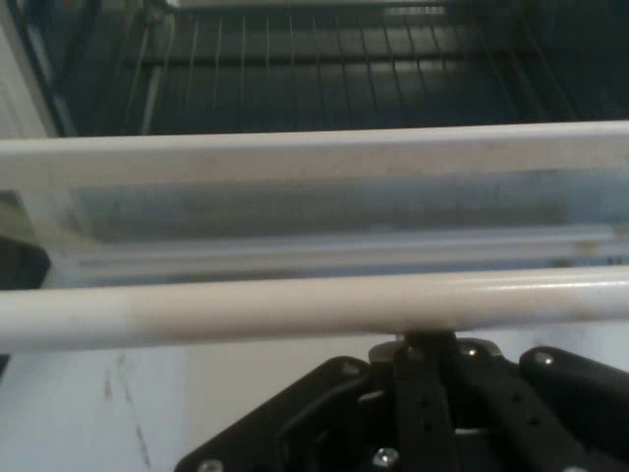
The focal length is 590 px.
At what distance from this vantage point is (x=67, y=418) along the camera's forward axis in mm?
374

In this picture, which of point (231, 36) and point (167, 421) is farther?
point (231, 36)

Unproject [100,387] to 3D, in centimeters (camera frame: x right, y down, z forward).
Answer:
(-13.8, 9.9, 38.7)

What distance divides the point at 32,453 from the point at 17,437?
0.62 inches

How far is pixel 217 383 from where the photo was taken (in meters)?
0.389

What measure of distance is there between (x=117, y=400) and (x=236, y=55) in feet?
1.169

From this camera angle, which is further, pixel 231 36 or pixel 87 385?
pixel 231 36

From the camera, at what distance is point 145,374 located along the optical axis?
394 mm

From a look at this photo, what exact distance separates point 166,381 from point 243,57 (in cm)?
33.6

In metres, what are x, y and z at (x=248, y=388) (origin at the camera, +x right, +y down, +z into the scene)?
(-0.043, 0.100, 0.386)

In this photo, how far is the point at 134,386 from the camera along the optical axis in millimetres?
388

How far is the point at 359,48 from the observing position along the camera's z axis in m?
0.598

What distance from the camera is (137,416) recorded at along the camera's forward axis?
0.376 m

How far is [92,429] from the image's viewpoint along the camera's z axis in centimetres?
37.0

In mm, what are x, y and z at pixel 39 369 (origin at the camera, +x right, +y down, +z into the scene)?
(-181, 88, 396)

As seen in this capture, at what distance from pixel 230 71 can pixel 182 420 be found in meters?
0.339

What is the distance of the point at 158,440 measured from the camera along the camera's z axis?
0.366 m

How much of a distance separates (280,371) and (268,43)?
353 mm

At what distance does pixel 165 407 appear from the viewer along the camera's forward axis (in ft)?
1.243

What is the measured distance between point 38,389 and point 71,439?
0.043 m
